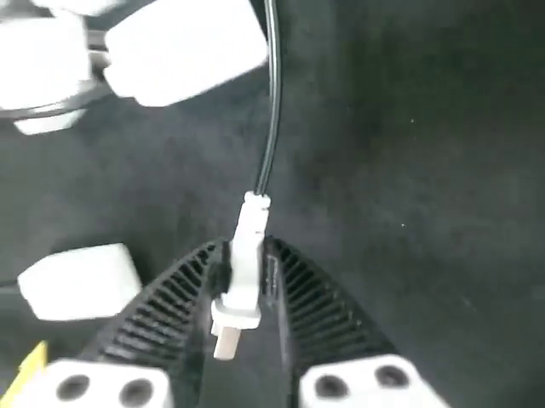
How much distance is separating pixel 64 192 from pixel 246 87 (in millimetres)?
106

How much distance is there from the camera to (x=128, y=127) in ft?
0.573

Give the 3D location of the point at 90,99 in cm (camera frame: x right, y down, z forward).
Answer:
(-7.1, -4.0, 15.7)

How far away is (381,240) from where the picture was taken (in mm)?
173

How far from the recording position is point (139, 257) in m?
0.198

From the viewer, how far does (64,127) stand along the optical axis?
0.180m

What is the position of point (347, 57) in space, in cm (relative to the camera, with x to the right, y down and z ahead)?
(3.1, -5.4, 15.0)

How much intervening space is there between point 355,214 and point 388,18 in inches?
3.10

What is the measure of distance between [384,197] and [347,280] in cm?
4.4

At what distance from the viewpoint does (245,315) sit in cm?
12.8

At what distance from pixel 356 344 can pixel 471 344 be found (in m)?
0.127

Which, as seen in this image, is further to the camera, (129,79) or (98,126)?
(98,126)

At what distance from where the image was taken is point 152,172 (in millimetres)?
180

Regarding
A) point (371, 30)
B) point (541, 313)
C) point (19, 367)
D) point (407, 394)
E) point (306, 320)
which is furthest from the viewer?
point (19, 367)

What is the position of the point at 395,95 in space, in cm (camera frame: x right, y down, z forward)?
(5.0, -4.0, 15.1)

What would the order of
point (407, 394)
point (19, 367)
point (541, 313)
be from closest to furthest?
point (407, 394) < point (541, 313) < point (19, 367)

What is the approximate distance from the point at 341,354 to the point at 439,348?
0.126 meters

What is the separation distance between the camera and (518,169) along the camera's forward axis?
0.153 metres

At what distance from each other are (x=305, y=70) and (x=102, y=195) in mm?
113

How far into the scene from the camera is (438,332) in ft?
0.599

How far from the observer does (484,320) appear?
0.580 feet

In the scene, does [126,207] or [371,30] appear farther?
[126,207]

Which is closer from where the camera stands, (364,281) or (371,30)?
(371,30)
